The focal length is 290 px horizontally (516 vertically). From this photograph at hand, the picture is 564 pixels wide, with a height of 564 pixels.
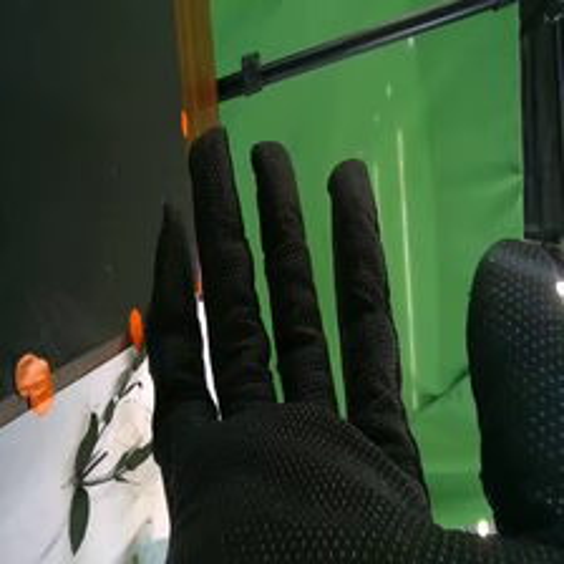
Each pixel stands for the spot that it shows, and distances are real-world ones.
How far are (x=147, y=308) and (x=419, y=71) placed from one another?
133.5 cm

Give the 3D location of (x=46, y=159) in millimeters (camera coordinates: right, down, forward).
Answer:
(-144, -41, 170)

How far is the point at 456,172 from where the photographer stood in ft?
4.120

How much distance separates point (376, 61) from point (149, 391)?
4.173 ft

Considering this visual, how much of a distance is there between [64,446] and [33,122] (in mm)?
108

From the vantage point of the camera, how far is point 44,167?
0.168 m

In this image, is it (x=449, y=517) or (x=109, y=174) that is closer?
(x=109, y=174)

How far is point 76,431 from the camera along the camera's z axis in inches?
6.83

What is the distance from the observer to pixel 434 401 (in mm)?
1294

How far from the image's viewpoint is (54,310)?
0.166 m

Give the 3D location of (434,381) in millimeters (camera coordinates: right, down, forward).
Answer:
(681, 260, 1288)

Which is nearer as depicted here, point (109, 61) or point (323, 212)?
point (109, 61)

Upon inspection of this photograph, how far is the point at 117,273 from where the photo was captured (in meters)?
0.218

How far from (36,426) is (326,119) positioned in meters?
1.245

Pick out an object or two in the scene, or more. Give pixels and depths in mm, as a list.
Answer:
- leafy sprig (79, 517): 169 mm

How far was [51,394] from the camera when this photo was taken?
0.526 ft

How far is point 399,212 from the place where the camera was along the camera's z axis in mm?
1284

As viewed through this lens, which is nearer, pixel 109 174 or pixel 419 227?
pixel 109 174
